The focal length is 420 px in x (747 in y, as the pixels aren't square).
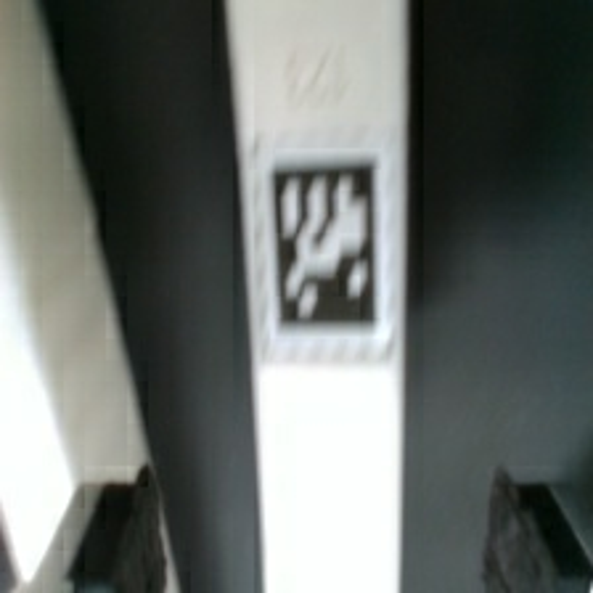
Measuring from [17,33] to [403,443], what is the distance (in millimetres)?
109

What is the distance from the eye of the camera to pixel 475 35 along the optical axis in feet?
0.325

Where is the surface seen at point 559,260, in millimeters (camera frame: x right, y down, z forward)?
(66, -4, 107)

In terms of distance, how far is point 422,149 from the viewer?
0.104 m

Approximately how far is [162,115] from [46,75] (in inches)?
1.01

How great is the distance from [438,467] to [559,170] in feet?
0.176

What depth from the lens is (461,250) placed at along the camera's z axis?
108 mm

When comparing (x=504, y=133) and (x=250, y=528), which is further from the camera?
(x=250, y=528)

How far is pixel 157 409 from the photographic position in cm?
12.3

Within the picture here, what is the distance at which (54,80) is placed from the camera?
0.327 feet

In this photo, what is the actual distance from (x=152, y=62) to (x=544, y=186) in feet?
0.324

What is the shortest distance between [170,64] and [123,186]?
0.90 inches

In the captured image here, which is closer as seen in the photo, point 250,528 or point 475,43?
point 475,43

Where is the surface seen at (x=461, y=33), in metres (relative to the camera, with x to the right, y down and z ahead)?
(0.038, -0.034, 0.099)

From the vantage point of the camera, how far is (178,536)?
0.426ft

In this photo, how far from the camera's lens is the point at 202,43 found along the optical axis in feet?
0.338

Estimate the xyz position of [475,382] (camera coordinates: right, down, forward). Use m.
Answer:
(0.048, 0.014, 0.114)

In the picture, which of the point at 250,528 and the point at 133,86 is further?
the point at 250,528

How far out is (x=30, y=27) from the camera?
0.091 metres

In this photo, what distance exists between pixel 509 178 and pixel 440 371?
3.3cm

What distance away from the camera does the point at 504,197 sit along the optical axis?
0.105 metres
